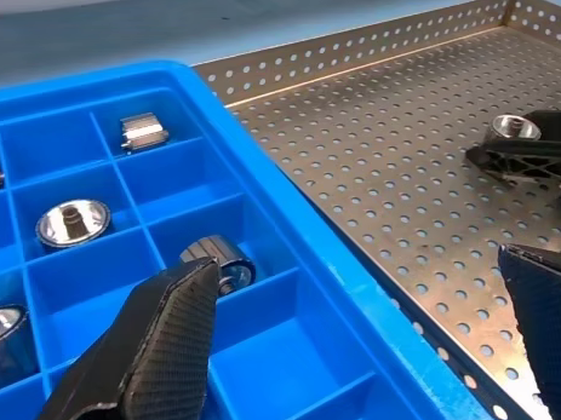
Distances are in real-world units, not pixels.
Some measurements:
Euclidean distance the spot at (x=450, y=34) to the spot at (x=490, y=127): 0.18 m
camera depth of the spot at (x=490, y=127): 0.35 m
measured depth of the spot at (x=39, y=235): 0.23 m
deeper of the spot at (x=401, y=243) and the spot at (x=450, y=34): The spot at (x=450, y=34)
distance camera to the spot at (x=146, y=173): 0.26 m
